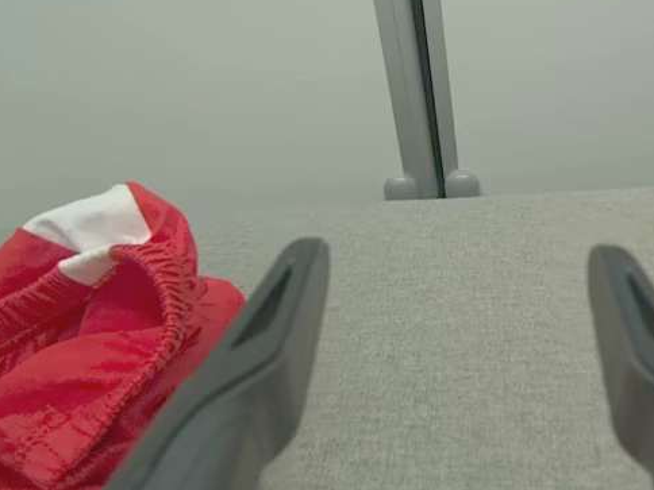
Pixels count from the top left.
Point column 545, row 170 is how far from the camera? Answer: Roughly 68.9 cm from the viewpoint.
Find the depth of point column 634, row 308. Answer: It's about 8.4 cm away.
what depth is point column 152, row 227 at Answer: 26.4 cm from the camera.
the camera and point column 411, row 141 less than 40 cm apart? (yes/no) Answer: no
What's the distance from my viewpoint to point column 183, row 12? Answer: It's roughly 70.5 cm from the lens.
